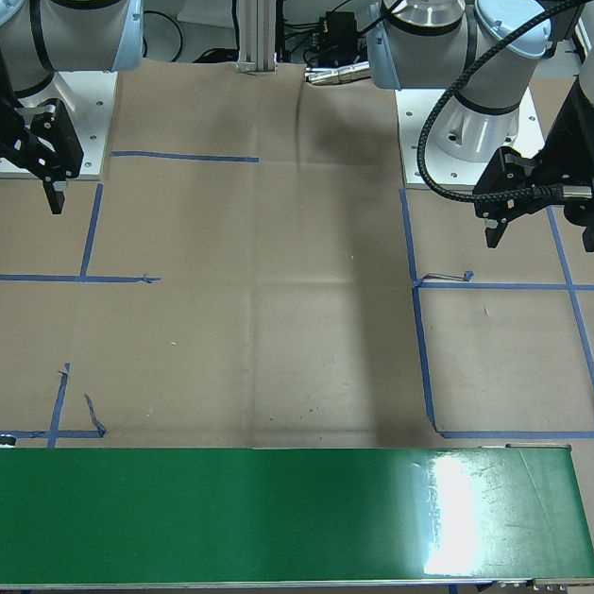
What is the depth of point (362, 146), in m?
1.108
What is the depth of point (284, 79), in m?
1.166
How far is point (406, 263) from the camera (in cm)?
100.3
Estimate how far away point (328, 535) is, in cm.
72.7
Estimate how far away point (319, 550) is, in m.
0.719
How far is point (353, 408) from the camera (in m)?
0.882
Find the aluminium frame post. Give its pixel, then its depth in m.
(257, 10), 1.090 m
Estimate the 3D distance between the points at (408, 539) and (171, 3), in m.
2.223
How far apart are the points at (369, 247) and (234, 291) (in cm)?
22.2
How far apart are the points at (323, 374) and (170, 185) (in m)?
0.408
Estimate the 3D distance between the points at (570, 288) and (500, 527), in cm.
42.2
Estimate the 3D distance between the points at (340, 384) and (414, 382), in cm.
10.2
